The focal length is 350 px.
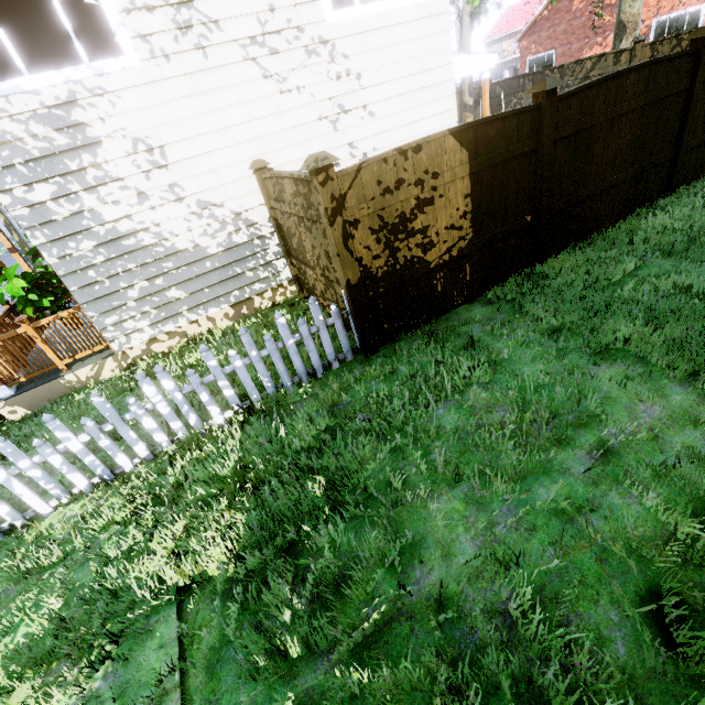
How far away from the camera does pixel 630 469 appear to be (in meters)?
2.77

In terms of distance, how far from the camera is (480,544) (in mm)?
2641

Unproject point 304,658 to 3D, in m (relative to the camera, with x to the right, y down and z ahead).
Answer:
(-0.32, 2.07, 2.39)

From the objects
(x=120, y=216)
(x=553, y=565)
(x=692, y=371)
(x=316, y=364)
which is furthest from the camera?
(x=120, y=216)

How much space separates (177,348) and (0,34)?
470 cm

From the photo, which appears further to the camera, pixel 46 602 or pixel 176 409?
pixel 176 409

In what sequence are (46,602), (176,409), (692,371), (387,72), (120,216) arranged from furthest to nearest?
(387,72) → (120,216) → (176,409) → (692,371) → (46,602)

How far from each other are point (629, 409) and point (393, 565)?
2.57 m

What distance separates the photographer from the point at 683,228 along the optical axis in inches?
225

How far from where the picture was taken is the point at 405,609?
2.44 metres

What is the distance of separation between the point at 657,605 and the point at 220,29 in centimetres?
796

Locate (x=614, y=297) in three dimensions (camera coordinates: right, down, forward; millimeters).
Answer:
(3479, -725, 4688)

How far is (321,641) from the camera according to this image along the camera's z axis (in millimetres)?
2451

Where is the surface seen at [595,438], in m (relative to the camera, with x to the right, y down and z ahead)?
(2.14, 0.76, 3.11)

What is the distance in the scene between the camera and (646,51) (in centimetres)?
1078

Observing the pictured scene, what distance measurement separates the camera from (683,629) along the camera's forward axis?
2.03 m

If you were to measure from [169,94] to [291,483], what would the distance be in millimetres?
5811

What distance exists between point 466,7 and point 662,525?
59.9 ft

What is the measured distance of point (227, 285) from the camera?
6.73 meters

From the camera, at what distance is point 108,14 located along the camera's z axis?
4664 millimetres

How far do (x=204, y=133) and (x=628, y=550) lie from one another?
7.19 metres

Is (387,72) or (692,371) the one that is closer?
(692,371)
